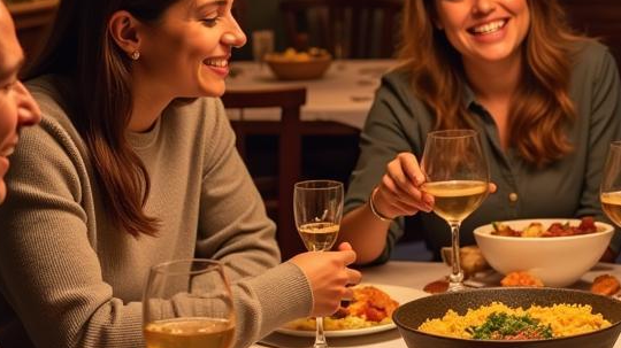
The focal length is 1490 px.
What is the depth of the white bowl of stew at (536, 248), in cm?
237.9
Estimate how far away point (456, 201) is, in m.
2.26
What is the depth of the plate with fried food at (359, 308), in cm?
217.8
